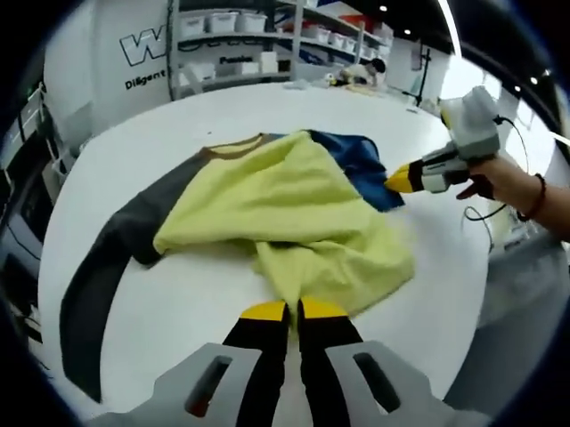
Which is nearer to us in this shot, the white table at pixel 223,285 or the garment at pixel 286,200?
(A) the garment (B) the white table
B
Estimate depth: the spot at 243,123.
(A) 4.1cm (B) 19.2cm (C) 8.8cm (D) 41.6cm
D
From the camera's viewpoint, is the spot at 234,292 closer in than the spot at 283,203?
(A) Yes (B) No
A
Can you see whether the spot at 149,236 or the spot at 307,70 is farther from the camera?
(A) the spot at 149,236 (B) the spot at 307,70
B
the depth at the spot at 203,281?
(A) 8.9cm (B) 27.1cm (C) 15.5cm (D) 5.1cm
C
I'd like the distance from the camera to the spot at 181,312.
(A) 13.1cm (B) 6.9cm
A
